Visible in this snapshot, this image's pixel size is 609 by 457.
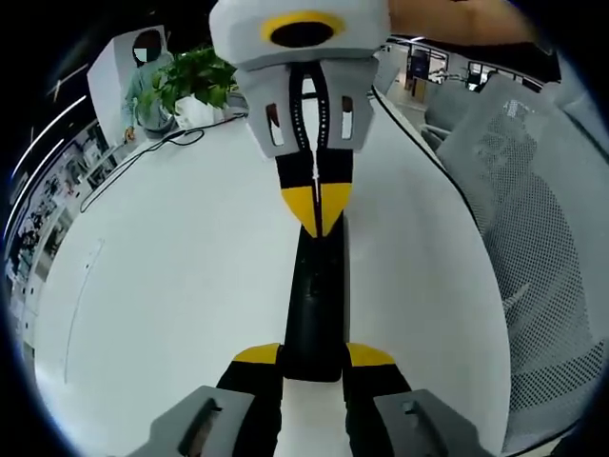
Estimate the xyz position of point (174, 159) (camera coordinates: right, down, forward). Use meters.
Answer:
(-0.329, -0.197, 0.355)

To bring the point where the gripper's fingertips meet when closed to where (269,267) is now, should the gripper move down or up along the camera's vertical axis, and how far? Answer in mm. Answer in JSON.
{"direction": "up", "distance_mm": 30}

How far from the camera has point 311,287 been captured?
0.471 feet

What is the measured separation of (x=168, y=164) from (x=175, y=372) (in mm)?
432

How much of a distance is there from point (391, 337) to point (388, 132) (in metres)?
0.364

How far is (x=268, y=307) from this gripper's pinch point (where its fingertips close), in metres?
0.042

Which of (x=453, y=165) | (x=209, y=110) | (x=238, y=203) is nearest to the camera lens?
(x=238, y=203)

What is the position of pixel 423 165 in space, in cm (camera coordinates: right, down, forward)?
(16.6, -12.0, 25.8)

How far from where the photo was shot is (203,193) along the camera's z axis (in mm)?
249

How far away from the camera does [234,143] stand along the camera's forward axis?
34.7 cm

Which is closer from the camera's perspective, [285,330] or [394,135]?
[285,330]

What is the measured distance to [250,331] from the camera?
0.137 meters

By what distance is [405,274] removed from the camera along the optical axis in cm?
15.7

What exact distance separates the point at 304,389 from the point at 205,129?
2.126 ft

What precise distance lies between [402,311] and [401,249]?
59 mm

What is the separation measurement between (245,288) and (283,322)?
4.5 centimetres

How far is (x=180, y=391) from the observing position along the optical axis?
102 millimetres

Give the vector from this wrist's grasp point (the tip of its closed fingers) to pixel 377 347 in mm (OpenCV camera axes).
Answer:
(47, 23, 1)

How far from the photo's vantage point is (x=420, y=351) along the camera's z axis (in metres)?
0.118

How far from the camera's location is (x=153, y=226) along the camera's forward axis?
21.9 cm

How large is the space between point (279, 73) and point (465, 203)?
253 mm

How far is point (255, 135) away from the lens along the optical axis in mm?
113

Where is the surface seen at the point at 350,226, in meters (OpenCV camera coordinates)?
(0.034, -0.017, 0.193)

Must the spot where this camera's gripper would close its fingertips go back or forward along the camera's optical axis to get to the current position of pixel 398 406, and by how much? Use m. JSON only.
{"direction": "back", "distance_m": 0.078}

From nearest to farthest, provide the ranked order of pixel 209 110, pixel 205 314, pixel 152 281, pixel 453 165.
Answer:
pixel 205 314, pixel 152 281, pixel 453 165, pixel 209 110

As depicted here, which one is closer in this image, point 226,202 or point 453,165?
point 226,202

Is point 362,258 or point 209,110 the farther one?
point 209,110
